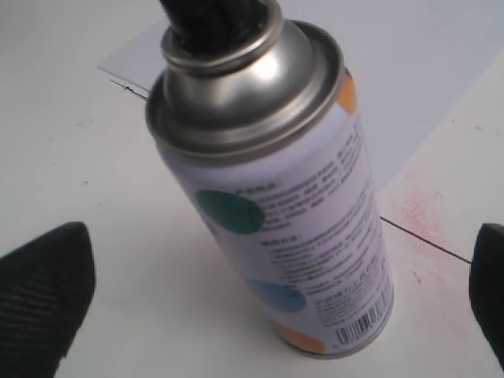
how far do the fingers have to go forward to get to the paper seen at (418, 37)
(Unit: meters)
Approx. 0.247 m

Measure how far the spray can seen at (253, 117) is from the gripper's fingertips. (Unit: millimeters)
Approx. 43 mm

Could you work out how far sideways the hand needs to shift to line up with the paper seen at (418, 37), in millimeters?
107 mm right

